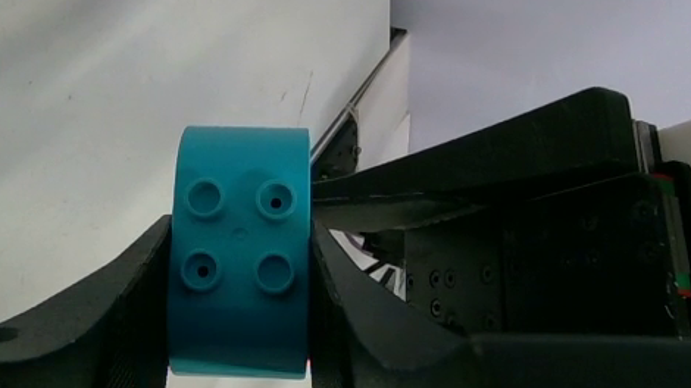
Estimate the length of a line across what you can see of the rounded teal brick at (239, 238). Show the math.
Actual size ~ 5.8 cm
Endpoints: (236, 375), (243, 127)
Size in the image = sqrt((243 - 236)**2 + (375 - 127)**2) = 248 px
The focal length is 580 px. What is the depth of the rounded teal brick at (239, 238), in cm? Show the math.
Depth = focal length * actual size / size in the image = 580 * 5.8 / 248 = 13.6 cm
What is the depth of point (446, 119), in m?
0.83
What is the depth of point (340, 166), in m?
0.64
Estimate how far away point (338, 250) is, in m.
0.12
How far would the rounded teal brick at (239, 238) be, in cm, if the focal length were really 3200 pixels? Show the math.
Depth = focal length * actual size / size in the image = 3200 * 5.8 / 248 = 74.8 cm
